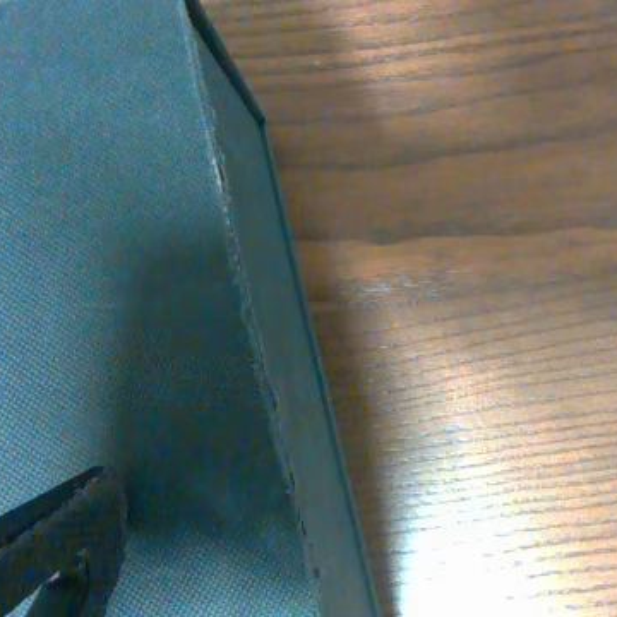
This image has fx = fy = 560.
Which way is the box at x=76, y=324 from the hand, and how far along each of the hand's axes?

left by 2.5 in, up by 0.8 in, forward by 1.2 in

